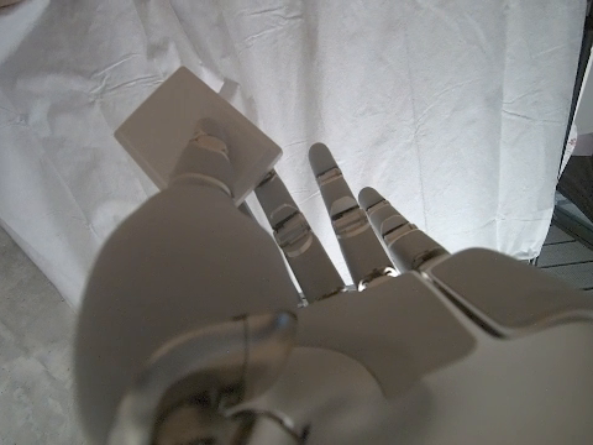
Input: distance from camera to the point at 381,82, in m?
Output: 0.656
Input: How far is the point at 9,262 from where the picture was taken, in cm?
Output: 78.9
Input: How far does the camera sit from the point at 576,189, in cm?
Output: 205.3
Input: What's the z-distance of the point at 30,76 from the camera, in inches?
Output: 24.7
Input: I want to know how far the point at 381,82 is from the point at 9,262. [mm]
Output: 1149
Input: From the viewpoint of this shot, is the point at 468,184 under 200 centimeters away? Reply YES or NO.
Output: YES
